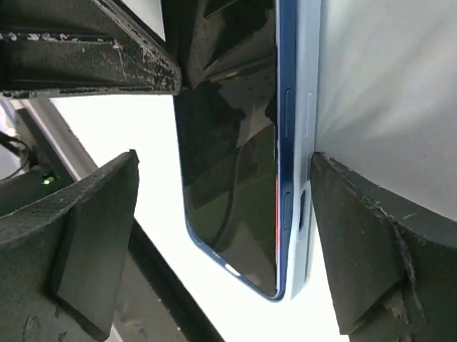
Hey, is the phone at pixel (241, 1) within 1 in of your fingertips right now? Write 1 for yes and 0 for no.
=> 0
